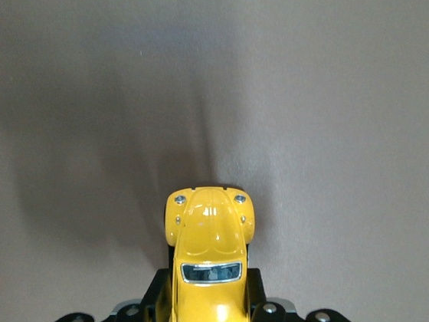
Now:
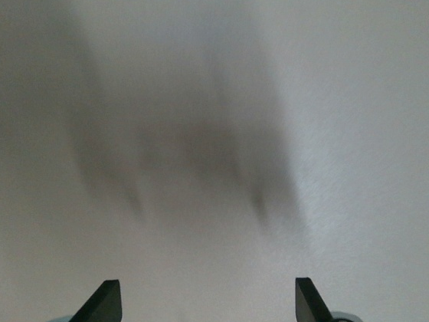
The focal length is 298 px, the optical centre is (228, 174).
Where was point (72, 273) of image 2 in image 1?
out of view
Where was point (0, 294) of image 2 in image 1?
out of view
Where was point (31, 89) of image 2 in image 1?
[44, 243]
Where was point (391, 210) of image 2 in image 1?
out of view
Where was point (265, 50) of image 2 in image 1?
[361, 248]
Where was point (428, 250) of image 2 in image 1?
out of view
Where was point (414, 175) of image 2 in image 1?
out of view
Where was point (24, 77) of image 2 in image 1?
[36, 226]
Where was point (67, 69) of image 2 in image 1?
[106, 227]
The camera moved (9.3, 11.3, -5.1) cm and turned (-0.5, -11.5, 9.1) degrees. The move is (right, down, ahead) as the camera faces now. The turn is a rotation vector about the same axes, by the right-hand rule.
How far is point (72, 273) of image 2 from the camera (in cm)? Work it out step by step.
In image 1: out of view, so can't triangulate
Estimated depth ≈ 24.2 cm
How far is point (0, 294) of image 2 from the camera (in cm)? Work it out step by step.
In image 1: out of view, so can't triangulate
Estimated depth ≈ 25.1 cm
